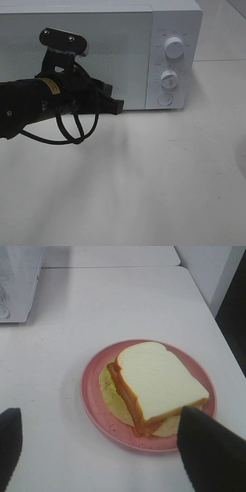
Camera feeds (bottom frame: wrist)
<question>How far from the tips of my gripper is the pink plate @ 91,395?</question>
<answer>0.295 meters</answer>
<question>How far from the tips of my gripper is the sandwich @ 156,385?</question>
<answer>0.268 meters</answer>
